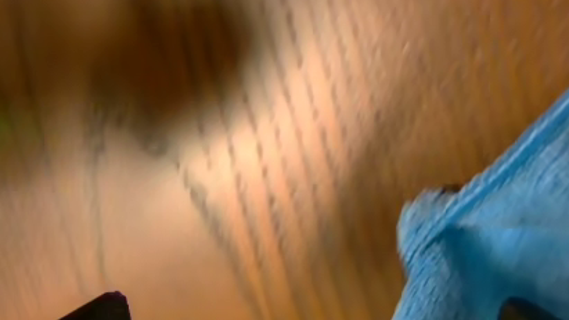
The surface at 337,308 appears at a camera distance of 15 centimeters.
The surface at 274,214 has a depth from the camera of 15 centimeters.
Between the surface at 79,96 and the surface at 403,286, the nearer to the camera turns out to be the surface at 403,286.
